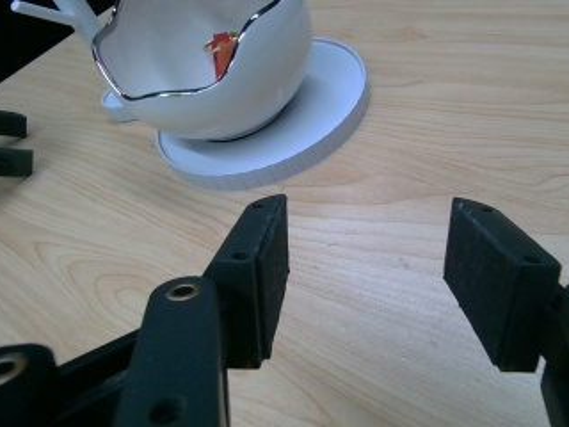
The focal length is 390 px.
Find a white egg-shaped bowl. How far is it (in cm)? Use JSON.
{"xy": [200, 104], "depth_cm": 21.5}
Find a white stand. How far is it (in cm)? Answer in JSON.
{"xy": [79, 20], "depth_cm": 29.7}
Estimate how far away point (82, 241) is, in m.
0.262
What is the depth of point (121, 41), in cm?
26.0
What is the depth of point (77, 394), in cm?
6.2
